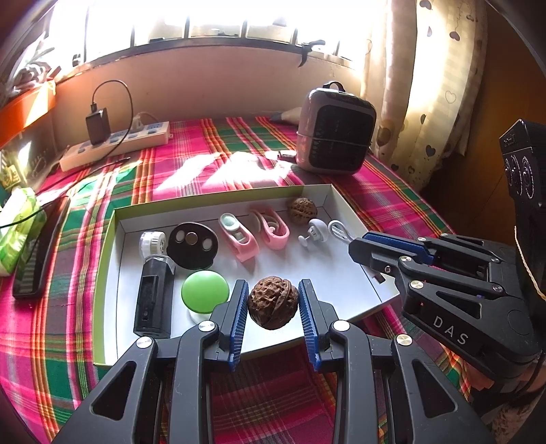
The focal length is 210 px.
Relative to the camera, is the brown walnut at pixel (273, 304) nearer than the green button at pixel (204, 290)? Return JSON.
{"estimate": true}

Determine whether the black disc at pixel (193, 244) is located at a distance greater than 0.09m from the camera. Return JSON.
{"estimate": true}

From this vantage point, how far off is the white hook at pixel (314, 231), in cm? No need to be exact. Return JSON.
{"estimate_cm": 21}

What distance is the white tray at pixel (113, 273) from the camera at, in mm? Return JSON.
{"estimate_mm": 143}

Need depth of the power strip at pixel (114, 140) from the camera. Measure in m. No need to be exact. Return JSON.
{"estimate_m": 0.29}

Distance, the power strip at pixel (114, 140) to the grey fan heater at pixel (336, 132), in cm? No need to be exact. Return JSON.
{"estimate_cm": 40}

